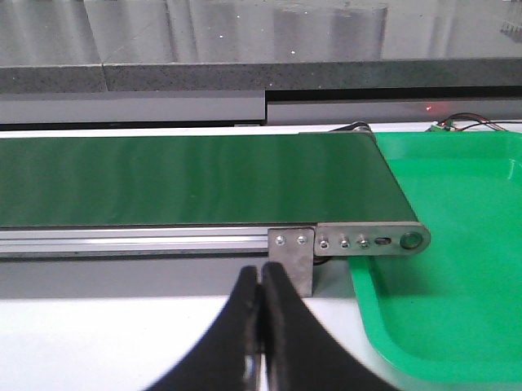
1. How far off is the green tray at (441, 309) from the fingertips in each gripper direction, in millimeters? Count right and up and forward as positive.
134, -123, 156
